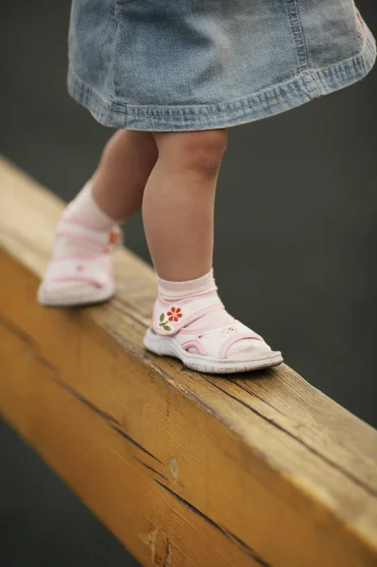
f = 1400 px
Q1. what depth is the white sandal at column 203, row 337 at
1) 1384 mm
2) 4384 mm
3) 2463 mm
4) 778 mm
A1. 1) 1384 mm

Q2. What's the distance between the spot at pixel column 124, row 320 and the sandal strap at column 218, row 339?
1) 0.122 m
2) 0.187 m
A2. 2) 0.187 m

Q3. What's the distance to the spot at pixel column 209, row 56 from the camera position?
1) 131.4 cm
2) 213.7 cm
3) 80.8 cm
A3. 1) 131.4 cm

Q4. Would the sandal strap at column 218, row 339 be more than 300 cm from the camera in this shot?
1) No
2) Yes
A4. 1) No

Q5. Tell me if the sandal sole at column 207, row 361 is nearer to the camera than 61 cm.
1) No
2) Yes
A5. 1) No

